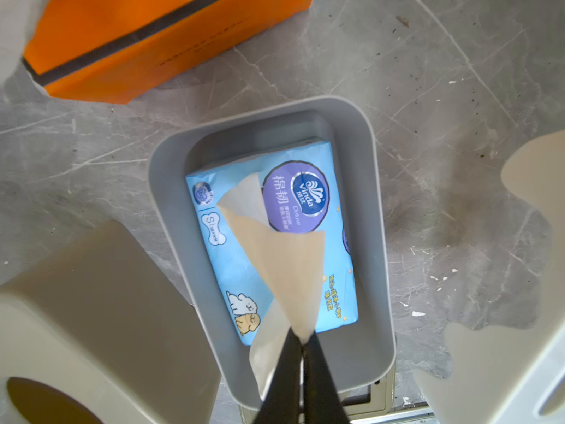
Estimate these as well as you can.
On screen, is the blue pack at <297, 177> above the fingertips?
Yes.
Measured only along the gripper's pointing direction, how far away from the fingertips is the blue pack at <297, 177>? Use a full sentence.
The fingertips would come level with the blue pack at <297, 177> after a forward move of 8.0 cm.
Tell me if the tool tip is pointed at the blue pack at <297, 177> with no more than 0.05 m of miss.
Yes.
